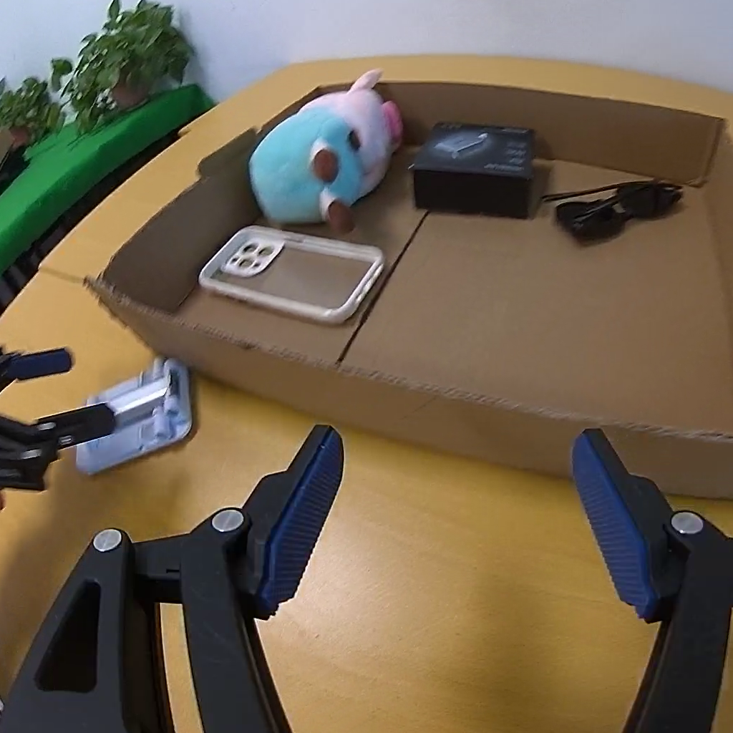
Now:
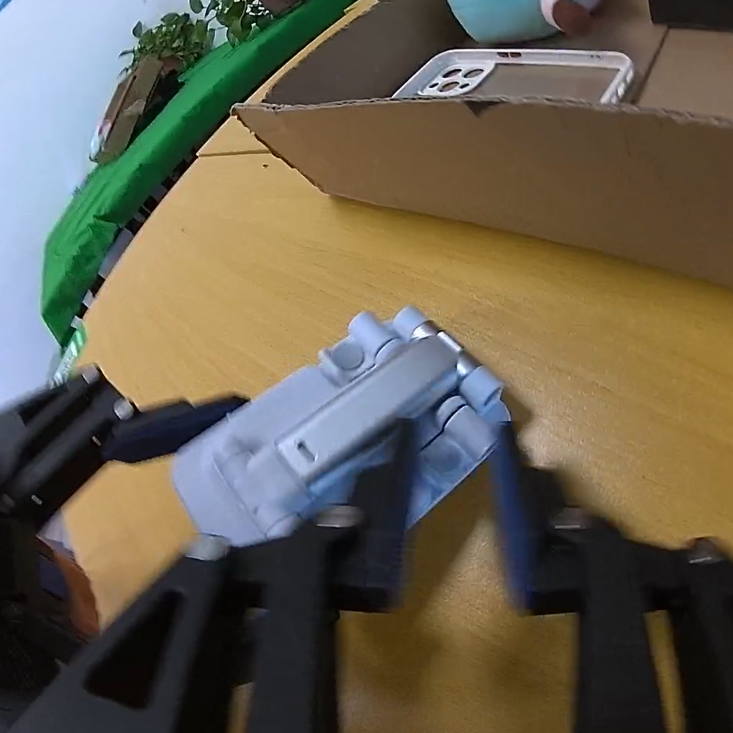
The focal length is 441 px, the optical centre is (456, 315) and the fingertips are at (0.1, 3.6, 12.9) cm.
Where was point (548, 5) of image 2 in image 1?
[325, 206]
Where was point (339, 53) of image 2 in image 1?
[162, 229]
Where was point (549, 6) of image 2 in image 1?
[325, 206]
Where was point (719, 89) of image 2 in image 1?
[448, 280]
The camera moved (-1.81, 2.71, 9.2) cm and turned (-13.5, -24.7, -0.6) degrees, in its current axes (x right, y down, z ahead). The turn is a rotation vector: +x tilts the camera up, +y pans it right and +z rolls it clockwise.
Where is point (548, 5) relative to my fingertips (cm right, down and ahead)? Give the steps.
In image 1: (325, 206)
Lens distortion: too large to triangulate
Estimated depth ≈ 21.4 cm
Right of the camera ≈ 5.6 cm
Down from the camera ≈ -18.7 cm
Offset = (right, down, depth) - fingertips = (5.6, -18.7, 21.4) - (0.1, 3.6, 12.9) = (5.5, -22.3, 8.5) cm
Between the fingers? no
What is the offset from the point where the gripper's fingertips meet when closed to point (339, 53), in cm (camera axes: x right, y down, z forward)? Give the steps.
In image 1: (162, 229)
Lens distortion: too large to triangulate
Estimated depth ≈ 25.1 cm
Right of the camera ≈ -7.9 cm
Down from the camera ≈ -17.6 cm
Offset = (right, down, depth) - fingertips = (-7.9, -17.6, 25.1) - (0.1, 3.6, 12.9) = (-8.0, -21.2, 12.2) cm
Between the fingers? no
